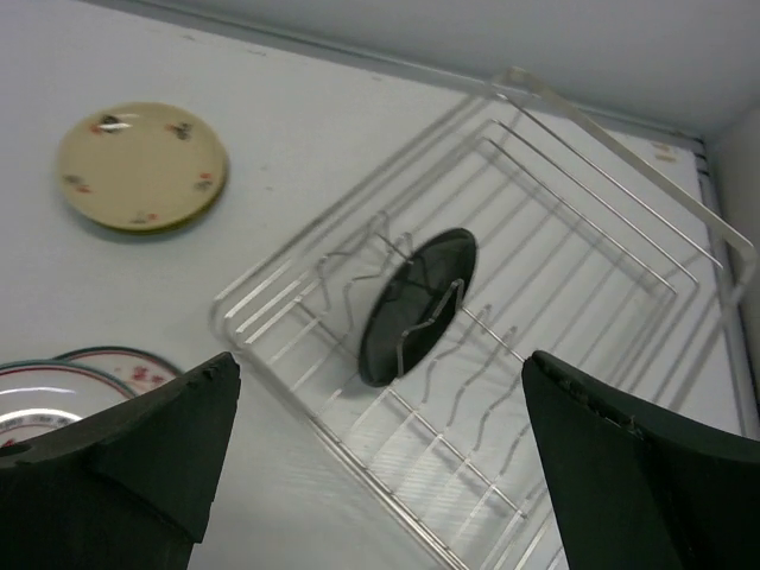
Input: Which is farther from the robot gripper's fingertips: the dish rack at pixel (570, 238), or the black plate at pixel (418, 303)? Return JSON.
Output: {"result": "dish rack"}
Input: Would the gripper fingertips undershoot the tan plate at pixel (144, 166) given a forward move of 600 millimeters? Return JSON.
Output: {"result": false}
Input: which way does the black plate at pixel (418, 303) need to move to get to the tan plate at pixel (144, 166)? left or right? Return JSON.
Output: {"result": "left"}
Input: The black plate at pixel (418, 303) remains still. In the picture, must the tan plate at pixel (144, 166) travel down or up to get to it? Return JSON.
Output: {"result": "down"}
